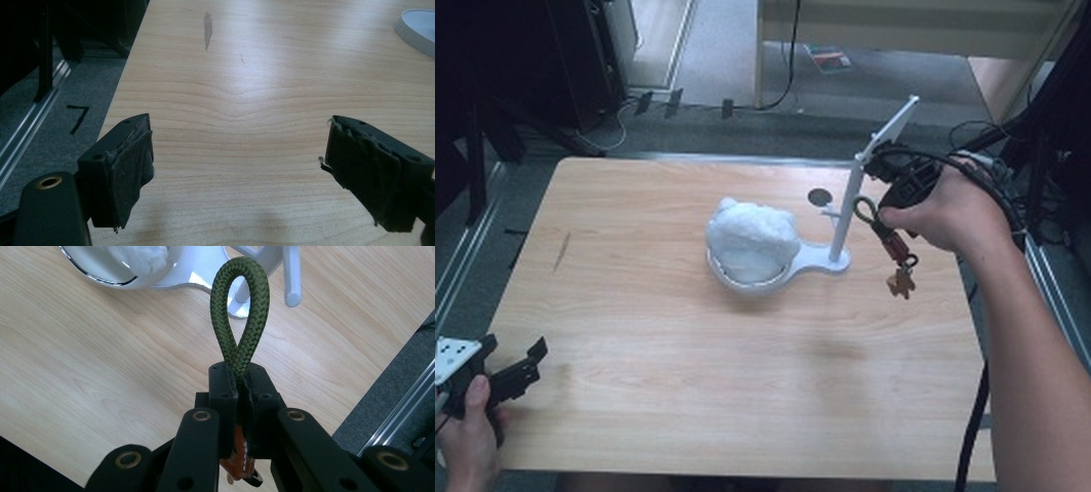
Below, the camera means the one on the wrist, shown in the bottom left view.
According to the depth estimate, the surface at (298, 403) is 13 in from the camera.
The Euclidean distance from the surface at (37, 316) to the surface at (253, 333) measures 13 in.
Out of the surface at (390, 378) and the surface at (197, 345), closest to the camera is the surface at (197, 345).
